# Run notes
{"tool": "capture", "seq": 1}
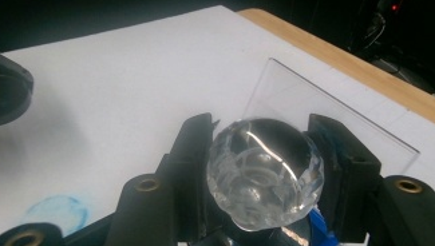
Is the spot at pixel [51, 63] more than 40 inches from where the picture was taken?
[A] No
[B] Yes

[A]

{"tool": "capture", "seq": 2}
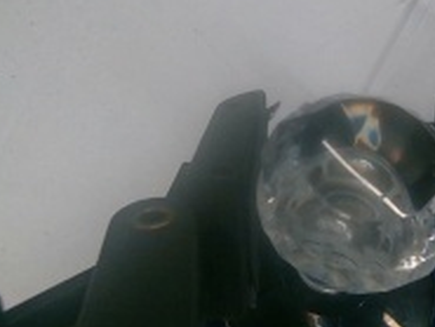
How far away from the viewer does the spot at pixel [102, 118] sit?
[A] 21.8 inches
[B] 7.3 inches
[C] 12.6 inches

[B]

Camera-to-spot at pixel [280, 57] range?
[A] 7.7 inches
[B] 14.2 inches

[A]

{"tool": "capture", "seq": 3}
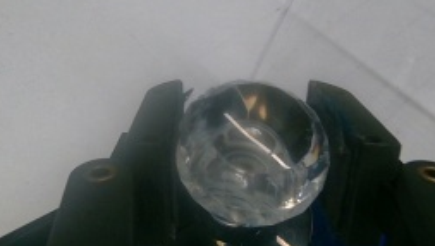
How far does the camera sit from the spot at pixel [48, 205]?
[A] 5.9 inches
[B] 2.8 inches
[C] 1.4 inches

[A]

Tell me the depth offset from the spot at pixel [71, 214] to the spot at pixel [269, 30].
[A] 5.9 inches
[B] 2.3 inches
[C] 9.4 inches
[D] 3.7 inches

[A]

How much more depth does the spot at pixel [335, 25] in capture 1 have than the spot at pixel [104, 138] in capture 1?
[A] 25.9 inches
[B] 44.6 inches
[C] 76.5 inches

[B]

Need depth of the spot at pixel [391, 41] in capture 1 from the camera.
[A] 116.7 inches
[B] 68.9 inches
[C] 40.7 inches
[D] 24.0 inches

[B]

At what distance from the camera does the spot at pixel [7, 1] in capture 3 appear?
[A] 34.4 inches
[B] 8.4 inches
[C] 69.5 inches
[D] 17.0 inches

[B]

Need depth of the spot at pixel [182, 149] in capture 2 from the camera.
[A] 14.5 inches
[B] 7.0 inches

[B]

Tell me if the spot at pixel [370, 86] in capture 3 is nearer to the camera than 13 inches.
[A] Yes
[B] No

[A]

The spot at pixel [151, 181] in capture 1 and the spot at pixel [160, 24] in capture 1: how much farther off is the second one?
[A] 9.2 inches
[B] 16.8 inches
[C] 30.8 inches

[B]

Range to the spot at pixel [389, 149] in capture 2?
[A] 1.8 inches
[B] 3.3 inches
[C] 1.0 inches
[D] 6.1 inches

[B]

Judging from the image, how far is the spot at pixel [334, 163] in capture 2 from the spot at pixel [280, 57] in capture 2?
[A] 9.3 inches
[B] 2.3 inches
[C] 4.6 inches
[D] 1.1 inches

[C]

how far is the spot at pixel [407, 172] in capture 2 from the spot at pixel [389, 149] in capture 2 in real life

0.2 inches

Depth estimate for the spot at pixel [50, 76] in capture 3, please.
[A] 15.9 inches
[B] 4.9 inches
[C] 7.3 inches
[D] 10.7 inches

[C]

